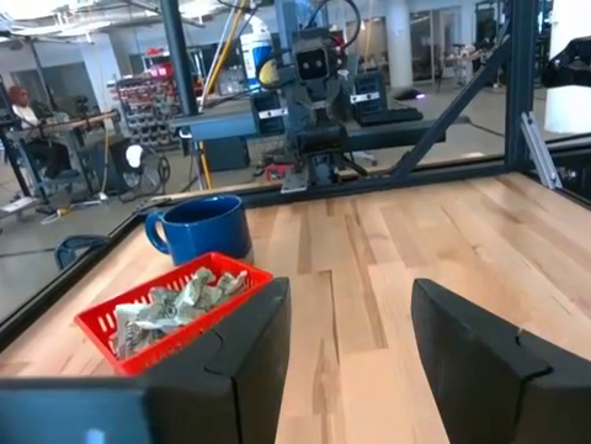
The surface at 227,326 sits 7.6 cm from the camera.
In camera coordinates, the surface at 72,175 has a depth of 352.2 cm.
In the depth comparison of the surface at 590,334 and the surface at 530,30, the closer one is the surface at 590,334.
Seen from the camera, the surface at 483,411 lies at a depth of 6.8 cm.
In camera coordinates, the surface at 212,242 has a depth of 48.8 cm.
